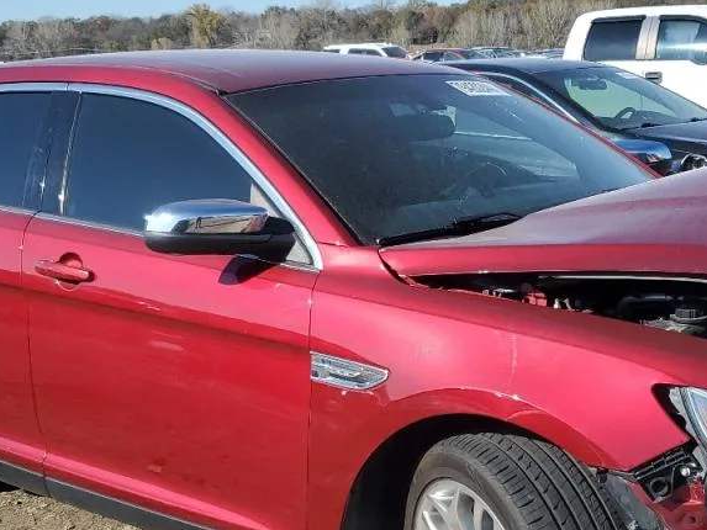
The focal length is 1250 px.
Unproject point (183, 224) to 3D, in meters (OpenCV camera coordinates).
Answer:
(-0.44, -0.10, 3.29)

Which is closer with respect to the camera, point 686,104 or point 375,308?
point 375,308

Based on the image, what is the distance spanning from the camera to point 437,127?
13.3ft

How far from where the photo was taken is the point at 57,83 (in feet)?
14.0

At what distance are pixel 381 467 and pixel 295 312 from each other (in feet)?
1.54

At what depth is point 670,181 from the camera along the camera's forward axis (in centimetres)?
365

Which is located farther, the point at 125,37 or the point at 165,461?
the point at 125,37

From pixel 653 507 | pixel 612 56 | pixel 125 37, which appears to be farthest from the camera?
pixel 125 37

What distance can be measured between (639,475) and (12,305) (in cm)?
224

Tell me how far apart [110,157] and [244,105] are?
1.66 ft

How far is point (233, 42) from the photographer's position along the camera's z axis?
168 feet

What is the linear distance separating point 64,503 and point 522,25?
180ft

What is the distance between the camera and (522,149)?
13.6ft

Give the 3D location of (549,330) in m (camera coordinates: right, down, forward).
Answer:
(0.45, 0.15, 2.88)

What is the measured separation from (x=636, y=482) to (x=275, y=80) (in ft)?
6.17

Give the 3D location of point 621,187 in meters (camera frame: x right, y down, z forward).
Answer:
(0.86, -0.25, 4.04)

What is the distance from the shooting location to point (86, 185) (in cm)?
401

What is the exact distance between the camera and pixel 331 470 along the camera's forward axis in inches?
129

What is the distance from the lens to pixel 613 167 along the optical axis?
169 inches

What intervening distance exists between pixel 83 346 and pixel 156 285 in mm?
403

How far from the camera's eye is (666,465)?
106 inches

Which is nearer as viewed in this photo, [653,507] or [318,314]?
[653,507]

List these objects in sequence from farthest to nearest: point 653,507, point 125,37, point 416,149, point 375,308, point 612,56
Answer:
point 125,37
point 612,56
point 416,149
point 375,308
point 653,507
